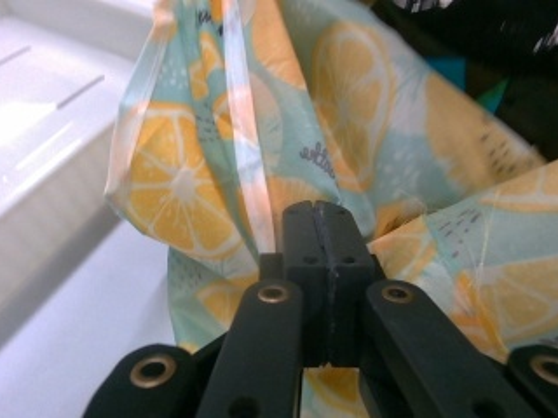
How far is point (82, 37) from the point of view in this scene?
0.243 metres

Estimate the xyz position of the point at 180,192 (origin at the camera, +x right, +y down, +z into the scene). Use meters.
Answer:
(-0.027, -0.005, 0.106)

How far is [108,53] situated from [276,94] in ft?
0.599

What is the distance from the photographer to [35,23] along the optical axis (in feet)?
0.841

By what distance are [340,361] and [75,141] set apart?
0.588ft

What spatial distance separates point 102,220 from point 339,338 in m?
0.130

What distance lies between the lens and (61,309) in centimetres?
14.7

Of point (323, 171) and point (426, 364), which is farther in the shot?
point (323, 171)

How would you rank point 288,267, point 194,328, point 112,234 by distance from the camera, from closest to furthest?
point 288,267, point 194,328, point 112,234

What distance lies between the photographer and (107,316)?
14.6 centimetres

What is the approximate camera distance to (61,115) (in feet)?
0.682

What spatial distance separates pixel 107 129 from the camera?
0.503ft

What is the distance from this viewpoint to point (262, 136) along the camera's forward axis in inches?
4.23

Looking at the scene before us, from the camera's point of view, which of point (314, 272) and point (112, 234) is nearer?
point (314, 272)

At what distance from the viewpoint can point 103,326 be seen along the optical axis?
0.144 metres

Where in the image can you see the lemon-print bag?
[450,229]

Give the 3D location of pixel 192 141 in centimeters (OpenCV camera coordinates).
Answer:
(-2.5, -1.9, 10.7)
